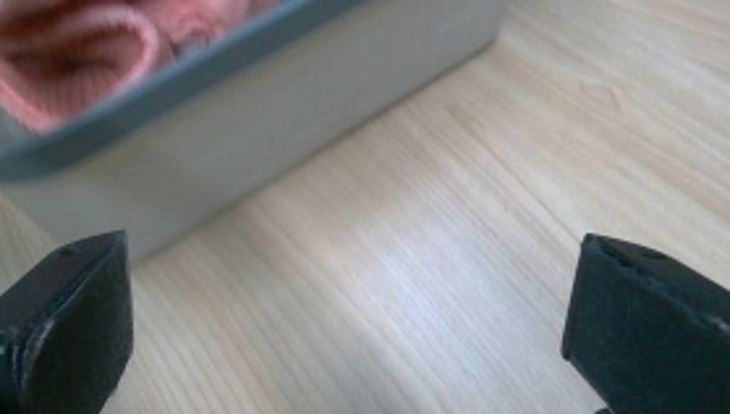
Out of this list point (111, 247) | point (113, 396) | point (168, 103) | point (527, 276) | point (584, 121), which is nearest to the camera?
point (111, 247)

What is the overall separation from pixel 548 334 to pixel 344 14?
0.456 ft

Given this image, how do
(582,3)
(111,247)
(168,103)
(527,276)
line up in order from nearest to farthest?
(111,247), (168,103), (527,276), (582,3)

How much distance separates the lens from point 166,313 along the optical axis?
224 mm

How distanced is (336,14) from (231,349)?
13.1 centimetres

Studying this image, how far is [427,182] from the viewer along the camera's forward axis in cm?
25.9

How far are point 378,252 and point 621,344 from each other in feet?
0.52

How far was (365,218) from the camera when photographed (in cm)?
24.9

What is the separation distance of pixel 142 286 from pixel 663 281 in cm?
20.4

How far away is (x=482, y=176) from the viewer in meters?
0.26

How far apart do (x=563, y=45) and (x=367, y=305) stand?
17.5 cm

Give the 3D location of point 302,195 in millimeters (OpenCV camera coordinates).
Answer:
(-29, -5, 257)

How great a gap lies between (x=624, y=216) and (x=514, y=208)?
1.68 inches

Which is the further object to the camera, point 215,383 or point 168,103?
point 215,383

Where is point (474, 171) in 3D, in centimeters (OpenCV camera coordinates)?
(4.8, -1.5, 26.2)

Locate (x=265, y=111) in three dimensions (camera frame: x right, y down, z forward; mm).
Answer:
(-40, -37, 223)

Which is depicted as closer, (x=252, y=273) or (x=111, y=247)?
(x=111, y=247)

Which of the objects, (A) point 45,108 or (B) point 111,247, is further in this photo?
(A) point 45,108

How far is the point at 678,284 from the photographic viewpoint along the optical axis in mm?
79

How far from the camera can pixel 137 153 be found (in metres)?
0.19

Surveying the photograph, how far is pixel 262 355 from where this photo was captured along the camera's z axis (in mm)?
213

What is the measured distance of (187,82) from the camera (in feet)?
0.59

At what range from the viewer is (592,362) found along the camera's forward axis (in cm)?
8.7
